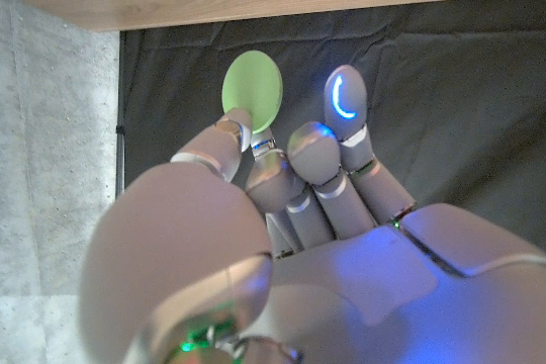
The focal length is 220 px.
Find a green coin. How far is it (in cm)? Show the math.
Location: (252, 86)
Endpoints: (228, 70), (279, 107)
Span in the image = √((279 − 228)² + (107 − 70)²) = 63 px
Actual span ≈ 3.5 cm
Distance from the camera = focal length × actual span / span in the image = 220 × 3.5 / 63 = 12.2 cm
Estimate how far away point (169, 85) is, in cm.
63.3
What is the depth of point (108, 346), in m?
0.040
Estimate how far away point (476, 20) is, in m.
0.416
